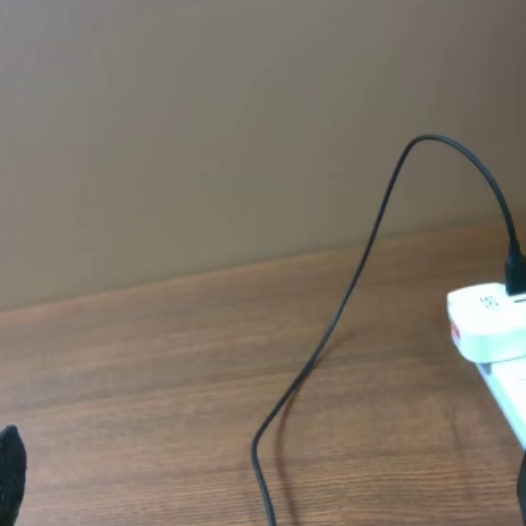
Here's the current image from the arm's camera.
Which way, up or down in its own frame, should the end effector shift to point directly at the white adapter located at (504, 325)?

down

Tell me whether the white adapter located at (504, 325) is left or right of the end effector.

right

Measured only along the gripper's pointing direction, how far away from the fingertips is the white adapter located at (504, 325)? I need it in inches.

8.5

